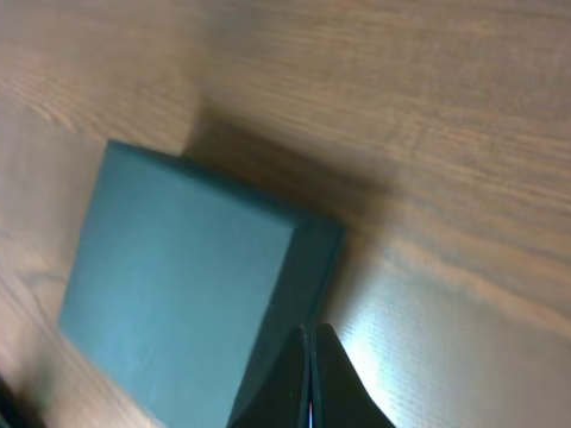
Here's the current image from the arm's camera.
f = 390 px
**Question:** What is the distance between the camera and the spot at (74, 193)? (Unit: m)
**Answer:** 0.500 metres.

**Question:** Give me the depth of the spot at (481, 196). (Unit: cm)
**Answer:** 26.0 centimetres.

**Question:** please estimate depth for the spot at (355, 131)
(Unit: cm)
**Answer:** 31.0 centimetres.

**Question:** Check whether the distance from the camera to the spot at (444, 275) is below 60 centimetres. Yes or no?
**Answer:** Yes.

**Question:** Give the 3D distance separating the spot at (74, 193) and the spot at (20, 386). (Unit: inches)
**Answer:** 11.0 inches.

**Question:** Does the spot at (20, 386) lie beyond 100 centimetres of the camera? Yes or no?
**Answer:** No.

